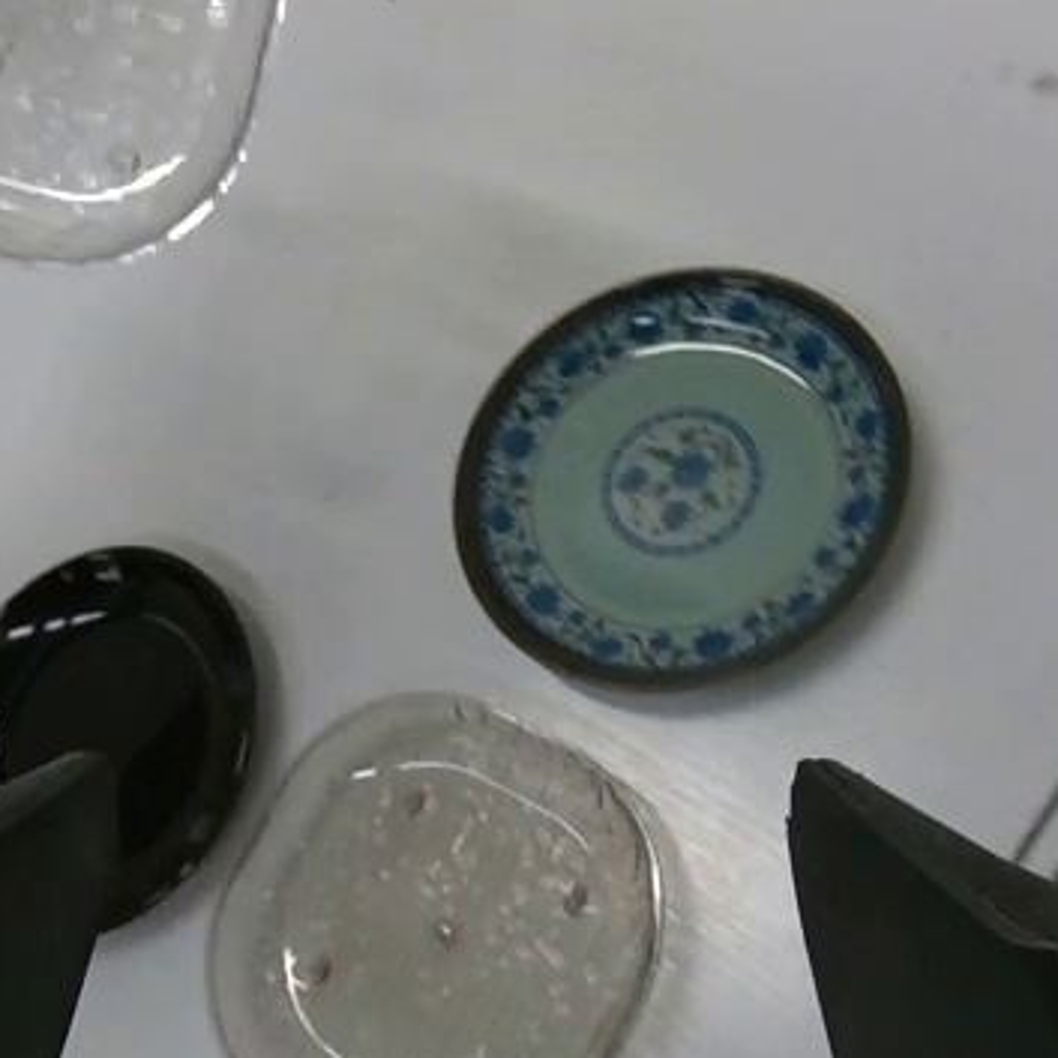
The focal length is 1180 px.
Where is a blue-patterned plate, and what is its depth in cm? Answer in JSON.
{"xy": [684, 469], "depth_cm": 39.2}
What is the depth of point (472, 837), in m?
0.38
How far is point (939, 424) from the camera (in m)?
0.37
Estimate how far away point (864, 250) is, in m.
0.40
